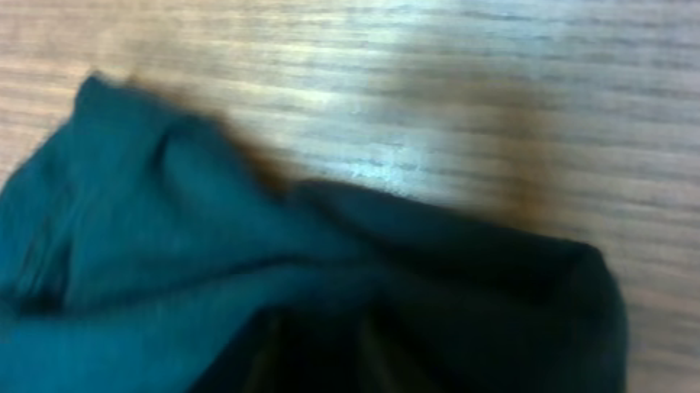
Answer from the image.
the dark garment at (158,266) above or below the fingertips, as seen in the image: Above.
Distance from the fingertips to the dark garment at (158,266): 1.5 in.
